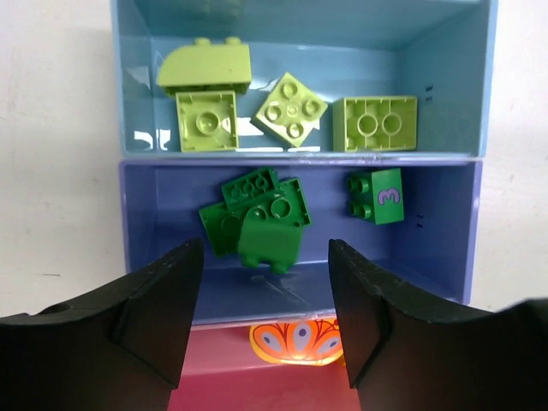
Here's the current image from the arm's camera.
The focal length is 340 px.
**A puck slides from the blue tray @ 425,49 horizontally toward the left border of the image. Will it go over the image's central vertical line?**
yes

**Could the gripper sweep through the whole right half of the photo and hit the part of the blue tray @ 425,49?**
yes

